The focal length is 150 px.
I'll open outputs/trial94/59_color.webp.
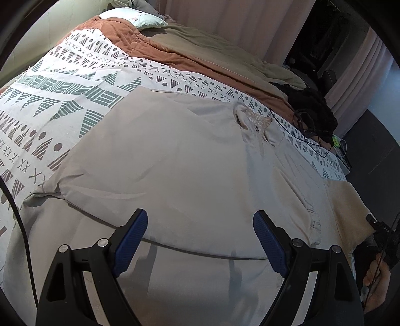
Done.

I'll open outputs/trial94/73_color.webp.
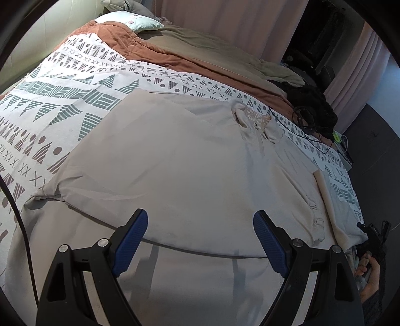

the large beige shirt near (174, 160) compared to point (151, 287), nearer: Point (151, 287).
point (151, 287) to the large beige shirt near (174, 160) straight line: 0.165 metres.
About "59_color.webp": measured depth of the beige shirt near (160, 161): 0.207 metres.
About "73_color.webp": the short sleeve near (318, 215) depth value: 0.246 metres.
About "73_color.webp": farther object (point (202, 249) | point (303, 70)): Point (303, 70).
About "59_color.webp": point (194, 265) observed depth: 0.141 metres.
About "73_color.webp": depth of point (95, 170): 0.156 metres.
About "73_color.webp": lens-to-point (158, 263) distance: 0.128 metres.
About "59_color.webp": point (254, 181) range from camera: 0.255 metres.
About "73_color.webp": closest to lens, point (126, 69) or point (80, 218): Point (80, 218).
